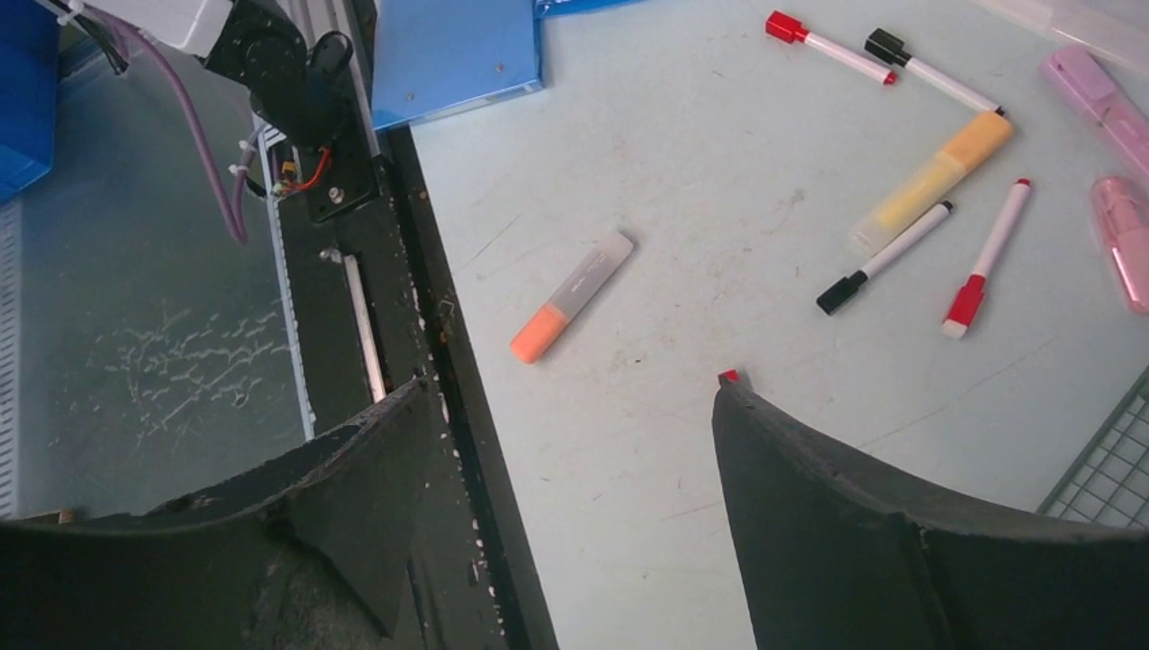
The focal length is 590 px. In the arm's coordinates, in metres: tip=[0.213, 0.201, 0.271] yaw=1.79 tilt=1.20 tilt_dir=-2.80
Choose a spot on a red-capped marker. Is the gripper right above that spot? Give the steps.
Red-capped marker: pixel (970, 294)
Where the gripper would land: (691, 458)
Error right in the image ~ 0.175 m
Error up in the image ~ 0.093 m
Image right, in the arm's axes = (cos(yaw), sin(yaw)) = (cos(1.79), sin(1.79)) = (-0.217, 0.976)
Image up, in the arm's axes = (-sin(yaw), cos(yaw)) = (-0.976, -0.217)
Move = error right * image right + error up * image up = 0.175 * (-0.217, 0.976) + 0.093 * (-0.976, -0.217) = (-0.129, 0.151) m
New position = tip + move = (0.213, 0.201) + (-0.129, 0.151) = (0.084, 0.352) m
Length of the move = sqrt((-0.129)**2 + 0.151**2) = 0.199 m
Lined up (within 0.02 m)? 0.199 >= 0.02, so no
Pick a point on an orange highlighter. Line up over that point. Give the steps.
Orange highlighter: pixel (609, 256)
Where the gripper would land: (691, 458)
Error right in the image ~ -0.051 m
Error up in the image ~ 0.145 m
Image right, in the arm's axes = (cos(yaw), sin(yaw)) = (cos(1.79), sin(1.79)) = (-0.217, 0.976)
Image up, in the arm's axes = (-sin(yaw), cos(yaw)) = (-0.976, -0.217)
Move = error right * image right + error up * image up = -0.051 * (-0.217, 0.976) + 0.145 * (-0.976, -0.217) = (-0.130, -0.081) m
New position = tip + move = (0.213, 0.201) + (-0.130, -0.081) = (0.083, 0.120) m
Length of the move = sqrt((-0.130)**2 + (-0.081)**2) = 0.153 m
Lined up before moving (within 0.02 m)? 0.153 >= 0.02, so no
